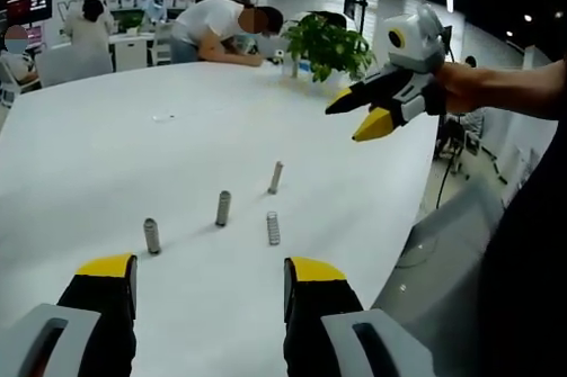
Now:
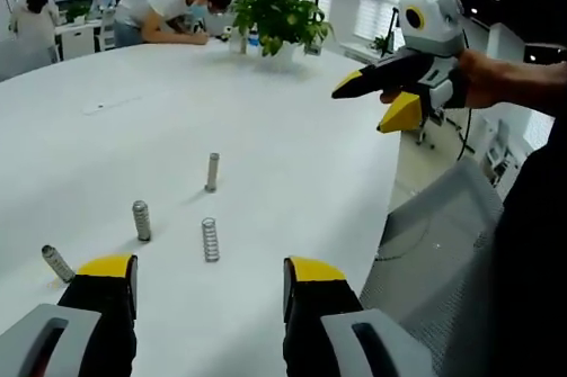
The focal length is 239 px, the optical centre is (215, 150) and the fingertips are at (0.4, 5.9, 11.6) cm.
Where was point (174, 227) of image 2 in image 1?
[241, 220]
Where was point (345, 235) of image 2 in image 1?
[374, 242]
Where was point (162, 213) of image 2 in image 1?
[234, 206]
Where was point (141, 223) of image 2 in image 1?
[222, 209]
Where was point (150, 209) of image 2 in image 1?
[231, 199]
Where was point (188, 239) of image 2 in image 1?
[252, 230]
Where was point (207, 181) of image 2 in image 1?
[271, 185]
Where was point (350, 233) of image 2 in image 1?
[377, 240]
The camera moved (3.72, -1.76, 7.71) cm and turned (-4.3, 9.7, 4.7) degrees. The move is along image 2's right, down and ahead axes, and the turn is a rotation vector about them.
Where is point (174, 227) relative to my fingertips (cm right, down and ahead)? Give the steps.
Same point in image 1: (241, 220)
Lens distortion: too large to triangulate
Depth ≈ 26.2 cm
Right of the camera ≈ -4.8 cm
Down from the camera ≈ 8.9 cm
Offset = (right, down, depth) - fingertips = (-4.8, 8.9, 26.2) - (0.4, 5.9, 11.6) = (-5.2, 3.0, 14.6) cm
Between the fingers? no
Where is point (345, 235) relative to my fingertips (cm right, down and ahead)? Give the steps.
Same point in image 1: (374, 242)
Lens distortion: too large to triangulate
Depth ≈ 26.4 cm
Right of the camera ≈ 16.9 cm
Down from the camera ≈ 11.1 cm
Offset = (right, down, depth) - fingertips = (16.9, 11.1, 26.4) - (0.4, 5.9, 11.6) = (16.5, 5.2, 14.8) cm
Between the fingers? no
